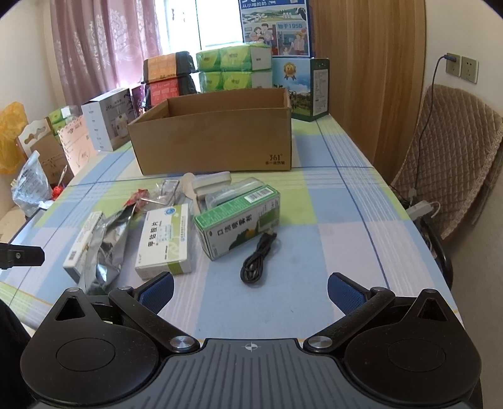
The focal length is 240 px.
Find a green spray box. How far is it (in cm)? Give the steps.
Position in the image: (247, 216)
Opposite edges: (200, 240), (280, 203)
Apparent size = sqrt((280 - 200)^2 + (240 - 203)^2) = 88 px
Actual size ≈ 11.8 cm
Depth = focal length * actual size / apparent size = 240 * 11.8 / 88 = 32.2 cm
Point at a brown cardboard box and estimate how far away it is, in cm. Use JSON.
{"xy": [240, 130], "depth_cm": 41.0}
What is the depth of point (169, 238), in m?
0.30
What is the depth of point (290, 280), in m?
0.27
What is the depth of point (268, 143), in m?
0.42
